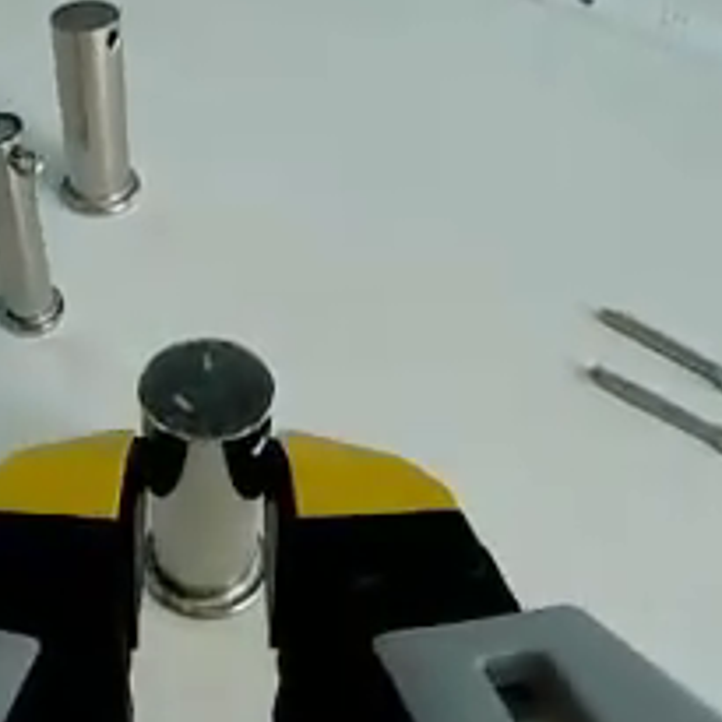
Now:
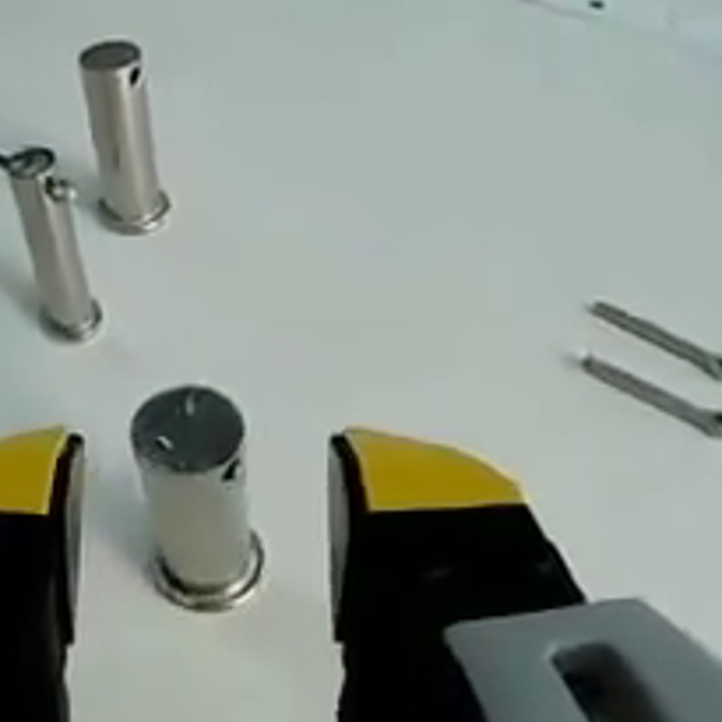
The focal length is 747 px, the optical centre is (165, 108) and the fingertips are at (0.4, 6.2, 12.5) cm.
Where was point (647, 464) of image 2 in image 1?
[658, 482]
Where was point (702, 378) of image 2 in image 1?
[712, 392]
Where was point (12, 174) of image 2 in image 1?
out of view
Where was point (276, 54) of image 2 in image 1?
[256, 30]
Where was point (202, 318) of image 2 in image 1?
[175, 312]
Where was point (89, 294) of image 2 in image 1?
[50, 281]
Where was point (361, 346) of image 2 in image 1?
[346, 341]
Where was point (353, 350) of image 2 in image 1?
[339, 344]
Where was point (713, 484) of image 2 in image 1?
out of view
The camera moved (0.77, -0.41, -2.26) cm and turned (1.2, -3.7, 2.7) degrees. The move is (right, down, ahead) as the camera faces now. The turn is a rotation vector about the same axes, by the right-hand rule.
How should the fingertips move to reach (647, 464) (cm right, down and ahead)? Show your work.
In image 1: (658, 482)
Lens distortion: too large to triangulate
Depth ~ 15.1 cm
Right of the camera ~ 12.8 cm
Down from the camera ~ 9.4 cm
Offset = (right, down, depth) - fingertips = (12.8, 9.4, 15.1) - (0.4, 6.2, 12.5) = (12.4, 3.2, 2.6) cm
Would closing now pinch that exact spot? no
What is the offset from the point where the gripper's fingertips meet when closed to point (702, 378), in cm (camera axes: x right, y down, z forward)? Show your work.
In image 1: (712, 392)
Lens distortion: too large to triangulate
Depth ~ 16.8 cm
Right of the camera ~ 15.9 cm
Down from the camera ~ 8.0 cm
Offset = (right, down, depth) - fingertips = (15.9, 8.0, 16.8) - (0.4, 6.2, 12.5) = (15.5, 1.8, 4.3) cm
Would closing now pinch that exact spot? no
